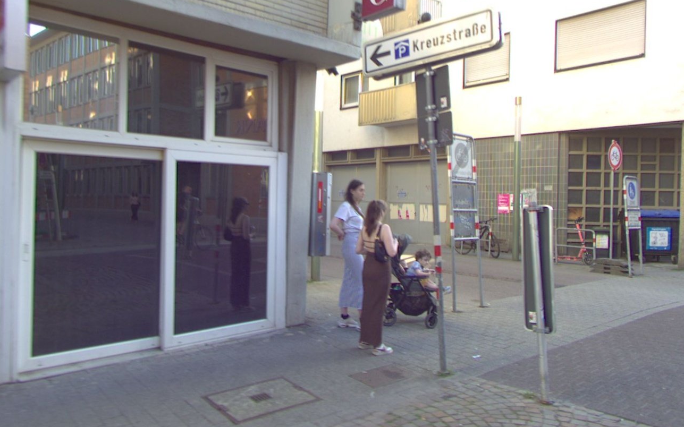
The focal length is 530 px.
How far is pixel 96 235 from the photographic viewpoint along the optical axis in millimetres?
4776

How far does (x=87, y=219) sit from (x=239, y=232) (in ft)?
5.84

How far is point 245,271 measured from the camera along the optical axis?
23.6 feet

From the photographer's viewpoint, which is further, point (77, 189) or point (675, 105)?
point (675, 105)

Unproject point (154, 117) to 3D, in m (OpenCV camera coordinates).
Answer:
(-1.88, -0.93, 5.10)

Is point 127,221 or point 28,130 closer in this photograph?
point 28,130

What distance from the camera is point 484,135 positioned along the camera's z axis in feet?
59.4

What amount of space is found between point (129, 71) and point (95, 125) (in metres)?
0.61

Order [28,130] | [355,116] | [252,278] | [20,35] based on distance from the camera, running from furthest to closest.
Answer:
[355,116] → [252,278] → [28,130] → [20,35]

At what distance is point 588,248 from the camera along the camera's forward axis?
1438 centimetres

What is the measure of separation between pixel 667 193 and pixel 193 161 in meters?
15.4

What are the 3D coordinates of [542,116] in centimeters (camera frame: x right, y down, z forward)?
(602, -285, 1649)

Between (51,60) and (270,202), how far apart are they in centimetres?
269

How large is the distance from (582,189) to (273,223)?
42.3 feet

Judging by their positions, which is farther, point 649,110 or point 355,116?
point 355,116

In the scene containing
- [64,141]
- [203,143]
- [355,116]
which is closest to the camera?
[64,141]

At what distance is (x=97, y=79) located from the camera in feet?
15.2

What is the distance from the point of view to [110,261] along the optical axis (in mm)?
4866

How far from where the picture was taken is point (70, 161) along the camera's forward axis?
454cm

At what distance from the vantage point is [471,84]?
60.2 feet

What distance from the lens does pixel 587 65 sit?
15504 mm

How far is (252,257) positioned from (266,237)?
114 centimetres

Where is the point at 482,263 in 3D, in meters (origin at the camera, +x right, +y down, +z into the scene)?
(2.15, 0.74, 8.39)
